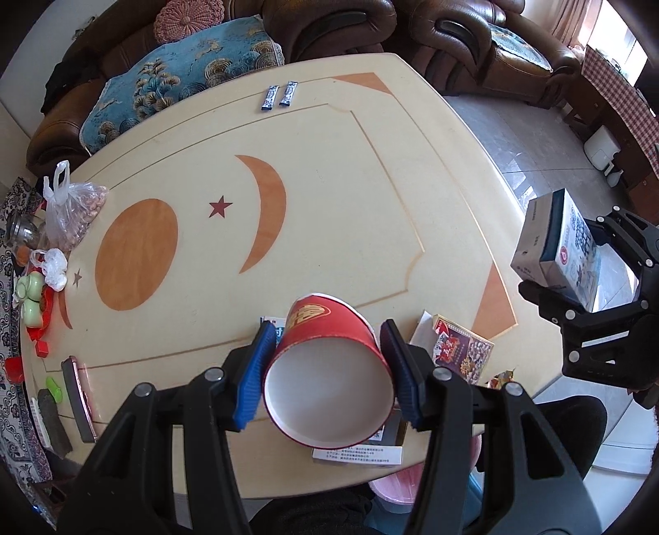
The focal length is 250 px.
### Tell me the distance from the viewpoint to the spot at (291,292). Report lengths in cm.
29.5 centimetres

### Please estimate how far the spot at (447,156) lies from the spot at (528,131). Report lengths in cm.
134.9 centimetres

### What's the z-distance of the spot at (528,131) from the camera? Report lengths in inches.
39.6 inches

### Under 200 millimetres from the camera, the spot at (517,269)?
Yes

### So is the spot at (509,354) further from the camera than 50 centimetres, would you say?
No

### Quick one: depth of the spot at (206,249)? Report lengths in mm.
315 millimetres

